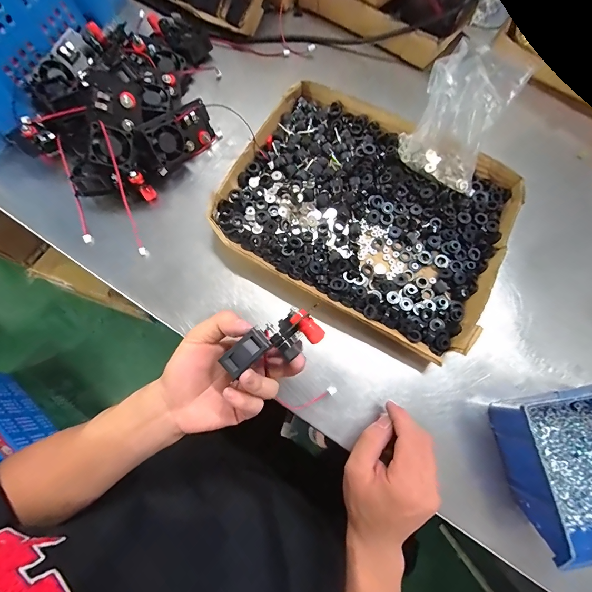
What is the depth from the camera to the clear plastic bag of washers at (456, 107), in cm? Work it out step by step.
Edge pixels: (489, 45), (424, 174)
Real size across the view: about 15.6 cm
Size in pixels = sqrt((489 - 424)^2 + (174 - 45)^2) = 144 px
Focal length: about 320 px
Distance = focal length * real size / size in pixels = 320 * 15.6 / 144 = 34.7 cm
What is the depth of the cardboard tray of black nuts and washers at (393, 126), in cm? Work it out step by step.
Edge pixels: (214, 190), (483, 329)
Real size across the view: about 36.3 cm
Size in pixels = sqrt((483 - 214)^2 + (329 - 190)^2) = 303 px
Distance = focal length * real size / size in pixels = 320 * 36.3 / 303 = 38.3 cm
